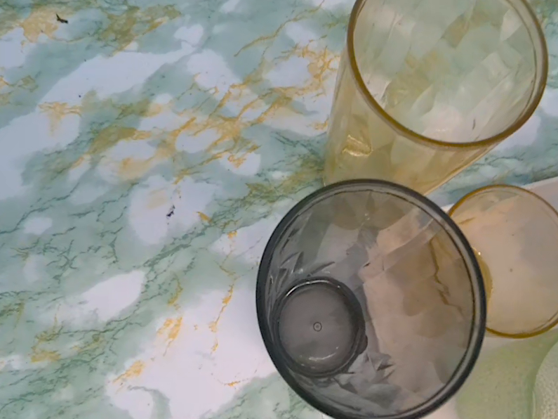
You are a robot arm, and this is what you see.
Can you estimate how far pixel (74,361) is from pixel (193,311)?
A. 2.1 cm
B. 3.3 cm
C. 5.1 cm
D. 7.8 cm
D.
please estimate depth for pixel (365,162)
A. 22.6 cm
B. 37.0 cm
A.
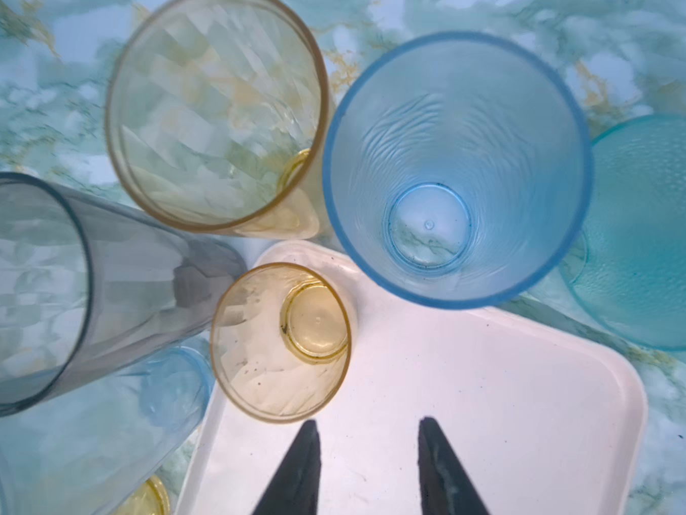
Can you estimate how far pixel (402,406) is from pixel (483,59)?
A. 20.4 cm
B. 5.8 cm
C. 3.1 cm
D. 10.9 cm
A.
please estimate depth for pixel (367,331)
A. 5.4 cm
B. 24.5 cm
C. 2.6 cm
D. 11.5 cm
B.
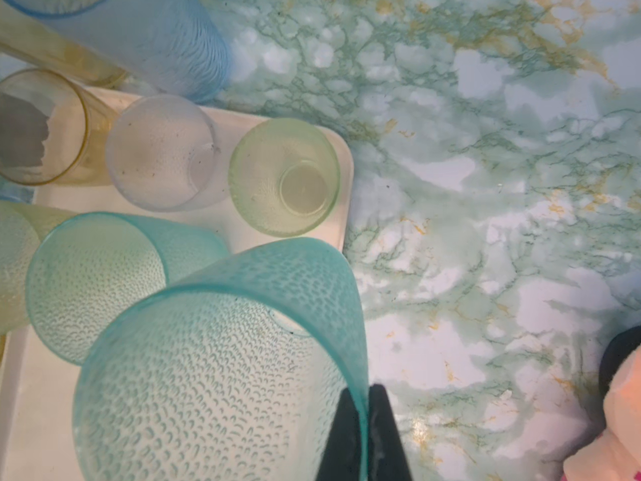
Can you estimate how far pixel (505,258) is from pixel (60,115)?
A. 36.0 cm
B. 57.9 cm
A.
please estimate depth for pixel (380,402)
A. 17.3 cm
B. 8.5 cm
C. 4.2 cm
B.
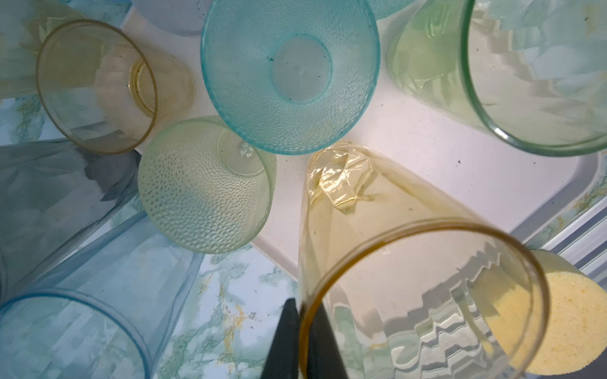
Can you estimate how far pixel (587,179) is from pixel (291,348)?
A. 61.8 cm
B. 30.3 cm
B.
please estimate depth for pixel (291,348)
A. 12.8 cm
B. 7.4 cm
C. 4.3 cm
B.
